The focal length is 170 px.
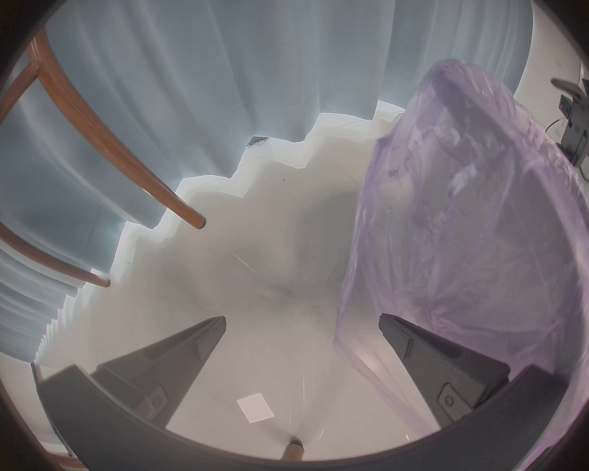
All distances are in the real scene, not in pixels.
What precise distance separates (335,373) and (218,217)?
1.122 feet

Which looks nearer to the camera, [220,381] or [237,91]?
[220,381]

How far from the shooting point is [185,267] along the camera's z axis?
28.5 cm

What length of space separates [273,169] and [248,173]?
2.27 inches

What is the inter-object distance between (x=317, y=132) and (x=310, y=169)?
0.485 ft

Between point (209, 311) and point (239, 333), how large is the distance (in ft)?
0.216

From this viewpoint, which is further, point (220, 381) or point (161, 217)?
point (161, 217)

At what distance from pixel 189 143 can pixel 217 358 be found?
370 mm

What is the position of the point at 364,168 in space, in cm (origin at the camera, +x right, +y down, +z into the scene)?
(15.2, -14.6, 32.9)

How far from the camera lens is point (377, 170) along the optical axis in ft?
1.060

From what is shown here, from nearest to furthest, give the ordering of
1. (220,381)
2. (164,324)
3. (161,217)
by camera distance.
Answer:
(220,381) → (164,324) → (161,217)

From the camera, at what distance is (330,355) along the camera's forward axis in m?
0.198

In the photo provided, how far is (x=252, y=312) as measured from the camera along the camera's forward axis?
23.7cm

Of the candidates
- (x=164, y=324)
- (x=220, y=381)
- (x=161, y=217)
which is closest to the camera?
(x=220, y=381)

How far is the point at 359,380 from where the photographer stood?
175 millimetres

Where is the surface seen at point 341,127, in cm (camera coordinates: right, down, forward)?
(13.0, -30.0, 40.3)

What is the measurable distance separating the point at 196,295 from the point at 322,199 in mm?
289

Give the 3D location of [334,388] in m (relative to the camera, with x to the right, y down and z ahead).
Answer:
(0.054, 0.212, 0.174)

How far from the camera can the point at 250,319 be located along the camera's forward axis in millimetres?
233

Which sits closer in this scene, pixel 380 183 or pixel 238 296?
pixel 238 296

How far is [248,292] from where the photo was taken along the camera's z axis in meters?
0.251

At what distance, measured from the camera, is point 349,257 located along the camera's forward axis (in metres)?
0.254

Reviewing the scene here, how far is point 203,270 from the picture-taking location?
0.908 feet
